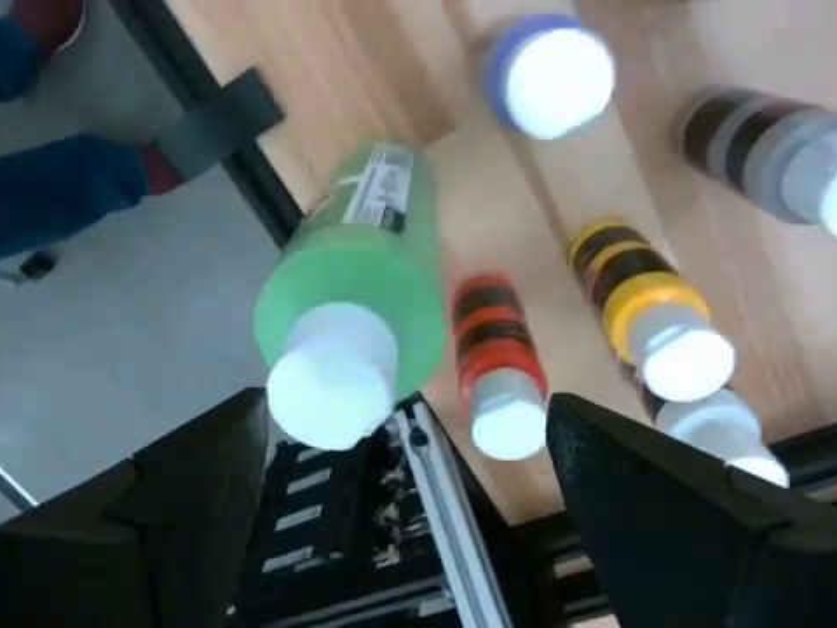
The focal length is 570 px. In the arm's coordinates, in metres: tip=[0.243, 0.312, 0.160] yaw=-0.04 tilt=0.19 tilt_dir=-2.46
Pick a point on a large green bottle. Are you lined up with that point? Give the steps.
Large green bottle: pixel (344, 297)
Going straight down, the gripper lands at: (423, 328)
Error right in the image ≈ -0.019 m
Error up in the image ≈ 0.008 m
Image right, in the arm's axes = (cos(yaw), sin(yaw)) = (cos(-0.04), sin(-0.04)) = (0.999, -0.040)
Image up, in the arm's axes = (-sin(yaw), cos(yaw)) = (0.040, 0.999)
Move = error right · image right + error up · image up = -0.019 · (0.999, -0.040) + 0.008 · (0.040, 0.999) = (-0.019, 0.009) m
Target = tip + move = (0.243, 0.312) + (-0.019, 0.009) = (0.224, 0.321) m
Distance to move = √((-0.019)² + 0.009²) = 0.021 m
Lined up (within 0.02 m)? 0.021 ≥ 0.02, so no
